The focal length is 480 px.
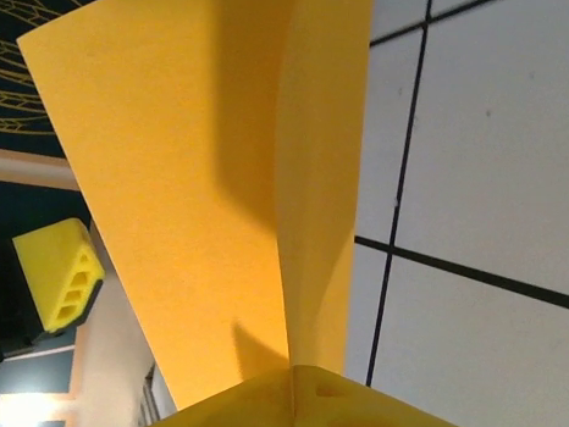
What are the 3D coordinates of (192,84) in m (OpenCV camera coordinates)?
(-0.020, -0.028, 0.103)

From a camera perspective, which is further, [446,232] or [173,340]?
[446,232]

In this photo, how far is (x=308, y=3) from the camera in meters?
0.102

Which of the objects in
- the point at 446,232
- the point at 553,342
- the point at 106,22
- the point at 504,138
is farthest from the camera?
the point at 446,232

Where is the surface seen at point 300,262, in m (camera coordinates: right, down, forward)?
(0.004, 0.012, 0.115)

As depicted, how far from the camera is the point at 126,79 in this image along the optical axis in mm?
101

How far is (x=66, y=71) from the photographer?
101 millimetres

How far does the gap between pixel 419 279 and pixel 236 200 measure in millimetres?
111

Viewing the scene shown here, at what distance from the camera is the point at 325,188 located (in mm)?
114

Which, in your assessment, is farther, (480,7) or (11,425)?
(11,425)

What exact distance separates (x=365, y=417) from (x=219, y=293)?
0.052m

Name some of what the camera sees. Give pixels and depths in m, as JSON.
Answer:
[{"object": "paper", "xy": [209, 162], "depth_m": 0.107}]

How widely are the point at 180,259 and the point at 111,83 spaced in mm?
41

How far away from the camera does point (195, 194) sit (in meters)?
0.109

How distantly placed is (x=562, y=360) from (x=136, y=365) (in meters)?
0.720

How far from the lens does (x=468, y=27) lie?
0.185 meters

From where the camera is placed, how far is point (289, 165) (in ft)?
0.363

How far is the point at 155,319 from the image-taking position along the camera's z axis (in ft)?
0.377
